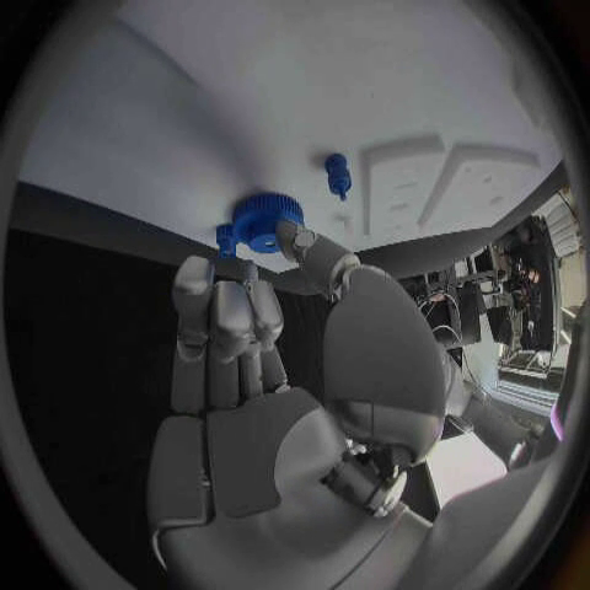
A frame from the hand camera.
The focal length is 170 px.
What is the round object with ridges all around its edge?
It is a blue toothed gear.
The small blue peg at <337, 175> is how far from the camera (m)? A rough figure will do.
0.08 m.
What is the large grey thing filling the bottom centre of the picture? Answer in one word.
Hand
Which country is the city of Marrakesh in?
Marrakesh is in Morocco.
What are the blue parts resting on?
a pale tabletop
